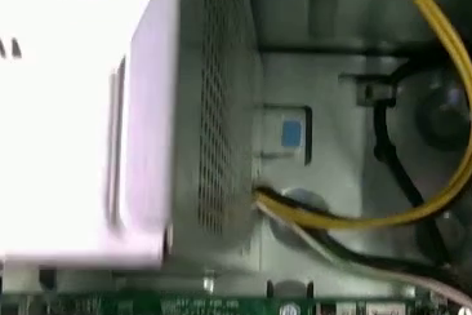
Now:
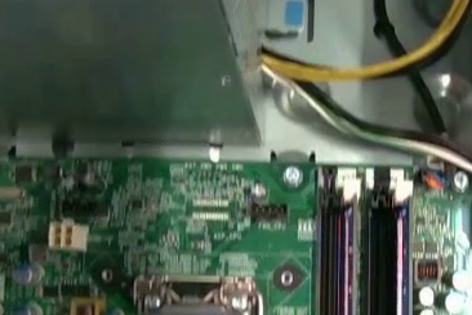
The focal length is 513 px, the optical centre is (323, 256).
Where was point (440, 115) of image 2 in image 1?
[441, 236]
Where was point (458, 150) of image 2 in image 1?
[462, 287]
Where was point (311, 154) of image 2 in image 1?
[309, 284]
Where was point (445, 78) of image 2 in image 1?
hidden
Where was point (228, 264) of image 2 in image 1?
out of view
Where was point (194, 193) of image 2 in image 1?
out of view
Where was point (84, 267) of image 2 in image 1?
out of view
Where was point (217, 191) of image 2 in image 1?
out of view
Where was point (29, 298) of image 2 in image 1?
out of view
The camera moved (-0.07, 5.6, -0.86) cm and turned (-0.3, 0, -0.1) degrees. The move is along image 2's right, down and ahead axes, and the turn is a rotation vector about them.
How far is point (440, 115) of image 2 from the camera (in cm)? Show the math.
Match in image 1: (441, 236)
Lens distortion: small
Without the rotation = (441, 236) rotated by (0.3, 0, 0.1) degrees = (441, 234)
Shift in y = 234 - 115 = 119 px
Pixels from centre = 234 - 256 = -22 px
Depth = (focal length * move down - pixels from centre * move ahead) / shift = (513 * 5.6 - (-22) * (-0.86)) / 119 = (2872.8 - 18.92) / 119 = 2853.88 / 119 = 24.0 cm
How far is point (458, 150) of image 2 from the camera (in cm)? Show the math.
Match in image 1: (462, 287)
Lens distortion: small
Without the rotation = (462, 287) rotated by (0.3, 0, 0.1) degrees = (462, 285)
Shift in y = 285 - 150 = 135 px
Pixels from centre = 285 - 256 = 29 px
Depth = (focal length * move down - pixels from centre * move ahead) / shift = (513 * 5.6 - 29 * (-0.86)) / 135 = (2872.8 - (-24.94)) / 135 = 2897.74 / 135 = 21.5 cm
